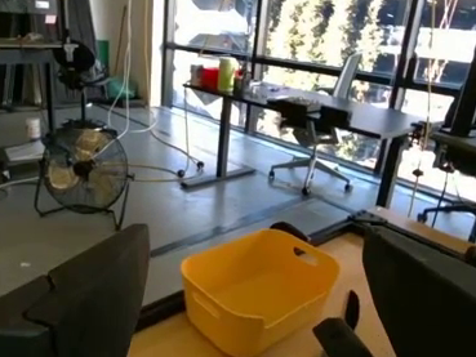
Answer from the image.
[request] How wide should I open the fingers to get around the orange container at (257,286) in cm?
[reply] 22 centimeters
[request] Depth to the orange container at (257,286), please. (Unit: cm)
[reply] 65 centimeters
